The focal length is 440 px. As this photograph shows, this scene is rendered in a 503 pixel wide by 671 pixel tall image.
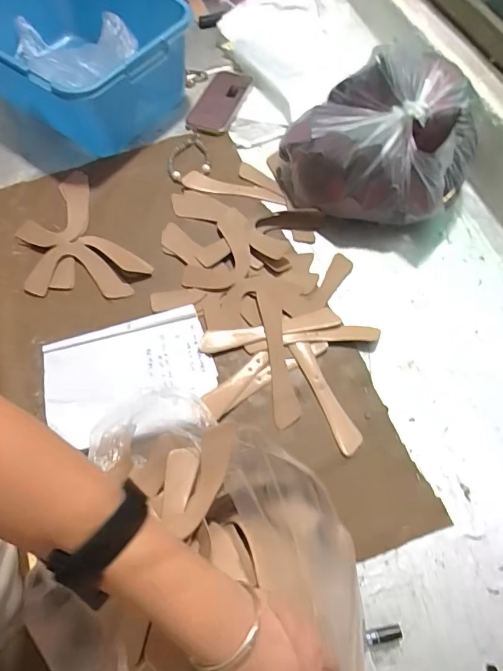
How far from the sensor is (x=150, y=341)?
0.605 meters

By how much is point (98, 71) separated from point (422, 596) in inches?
32.51

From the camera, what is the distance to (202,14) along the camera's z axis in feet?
2.937

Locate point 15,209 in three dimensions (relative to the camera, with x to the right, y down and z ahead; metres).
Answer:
(-0.377, -0.201, 0.712)

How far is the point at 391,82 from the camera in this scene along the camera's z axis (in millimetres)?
617

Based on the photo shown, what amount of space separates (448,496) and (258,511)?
25.4cm

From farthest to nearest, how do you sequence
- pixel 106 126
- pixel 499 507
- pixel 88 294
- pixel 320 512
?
1. pixel 106 126
2. pixel 88 294
3. pixel 499 507
4. pixel 320 512

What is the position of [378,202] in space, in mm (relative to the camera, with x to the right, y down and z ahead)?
(179, -188, 628)

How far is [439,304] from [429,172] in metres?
0.187

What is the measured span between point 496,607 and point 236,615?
35.1 cm

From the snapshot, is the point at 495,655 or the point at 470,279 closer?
the point at 495,655

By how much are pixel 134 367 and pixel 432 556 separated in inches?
16.83

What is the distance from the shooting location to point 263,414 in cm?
57.4

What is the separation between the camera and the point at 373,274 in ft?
2.210

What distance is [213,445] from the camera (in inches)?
17.89

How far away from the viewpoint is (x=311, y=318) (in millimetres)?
620

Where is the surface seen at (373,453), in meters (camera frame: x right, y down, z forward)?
(0.153, 0.148, 0.557)

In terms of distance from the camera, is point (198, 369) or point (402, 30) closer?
point (198, 369)

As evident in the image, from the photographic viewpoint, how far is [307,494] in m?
0.445

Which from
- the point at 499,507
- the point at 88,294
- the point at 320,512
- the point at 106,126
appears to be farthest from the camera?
the point at 106,126

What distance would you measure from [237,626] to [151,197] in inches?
24.27

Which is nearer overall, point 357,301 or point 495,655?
point 495,655

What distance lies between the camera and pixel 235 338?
614 mm
